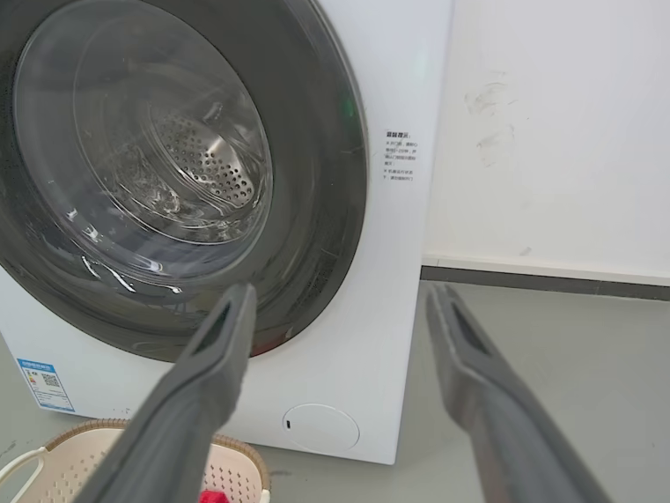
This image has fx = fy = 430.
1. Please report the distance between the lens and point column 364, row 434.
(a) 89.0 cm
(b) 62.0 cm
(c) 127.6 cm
(b)
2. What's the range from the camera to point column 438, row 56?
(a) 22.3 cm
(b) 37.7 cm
(b)
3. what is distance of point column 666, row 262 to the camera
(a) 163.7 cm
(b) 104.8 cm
(b)
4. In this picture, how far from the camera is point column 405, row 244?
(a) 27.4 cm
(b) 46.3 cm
(b)
